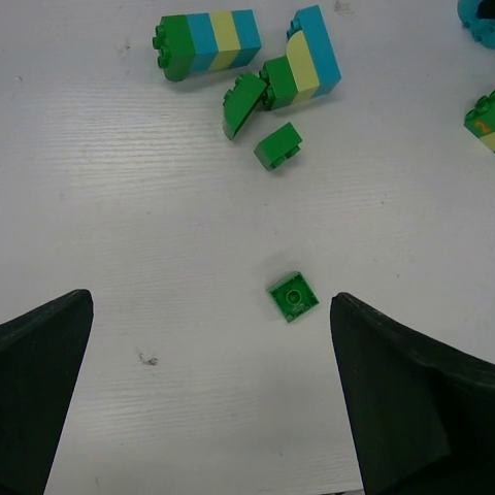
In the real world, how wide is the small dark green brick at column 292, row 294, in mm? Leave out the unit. 31
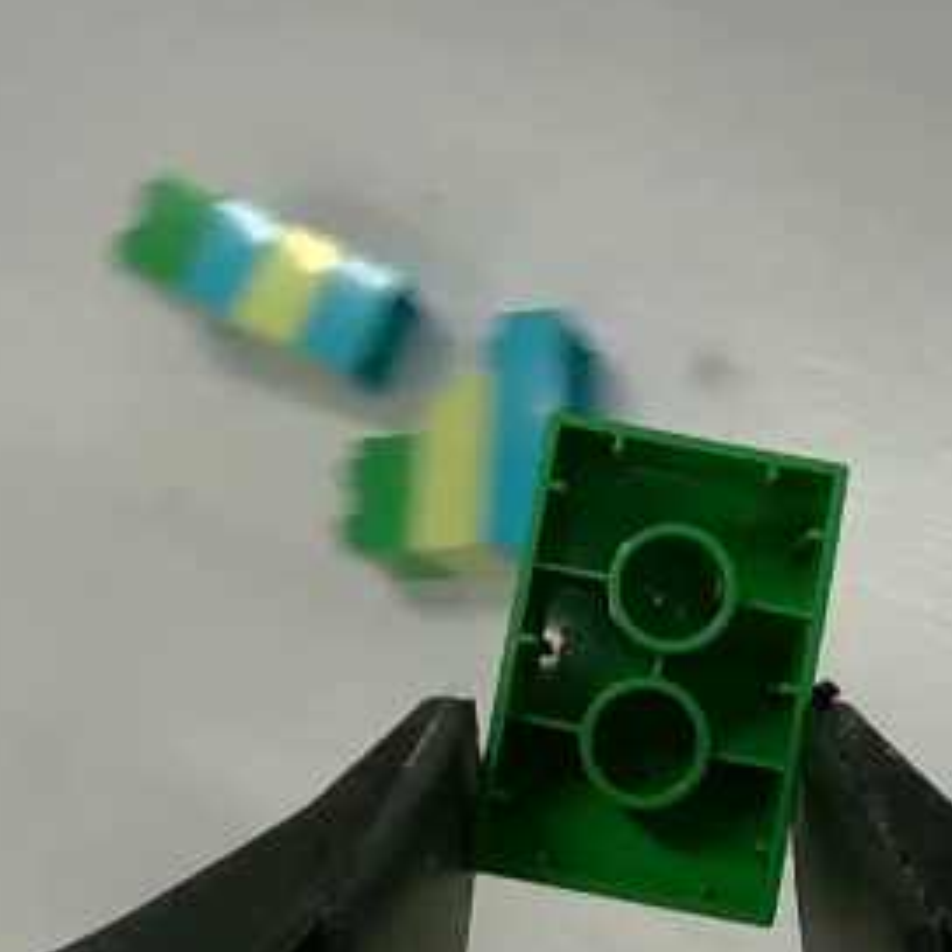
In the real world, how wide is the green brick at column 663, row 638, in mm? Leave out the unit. 30
